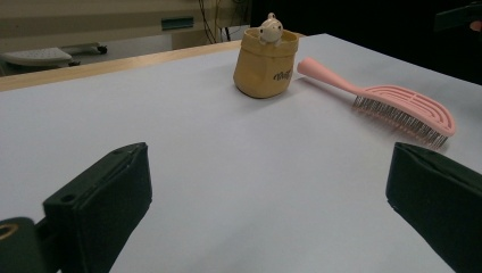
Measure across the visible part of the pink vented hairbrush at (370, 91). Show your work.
Actual span ≈ 21.6 cm
Opposite edges: (305, 58), (453, 133)
Span in the image = √((453 - 305)² + (133 - 58)²) = 166 px
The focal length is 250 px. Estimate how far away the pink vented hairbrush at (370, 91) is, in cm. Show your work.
Depth = focal length · actual span / span in the image = 250 · 21.6 / 166 = 32.5 cm
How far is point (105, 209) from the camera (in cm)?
6.2
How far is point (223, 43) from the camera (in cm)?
58.6
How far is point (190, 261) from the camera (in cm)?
15.9
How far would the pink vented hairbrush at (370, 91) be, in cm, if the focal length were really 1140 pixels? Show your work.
Depth = focal length · actual span / span in the image = 1140 · 21.6 / 166 = 148.3 cm
